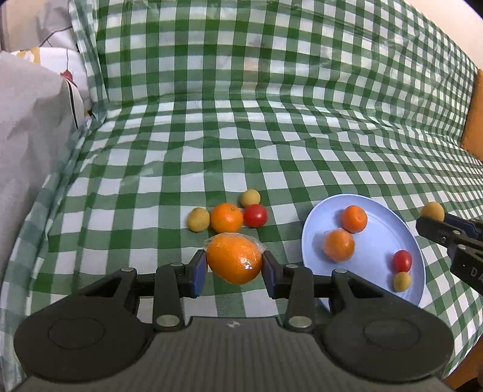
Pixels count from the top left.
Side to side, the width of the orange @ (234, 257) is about 3.8 cm.
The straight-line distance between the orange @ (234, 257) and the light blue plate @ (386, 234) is 26.4 cm.
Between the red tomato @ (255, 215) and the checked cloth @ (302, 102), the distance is 37.0 cm.
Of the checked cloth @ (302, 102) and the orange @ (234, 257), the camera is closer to the orange.
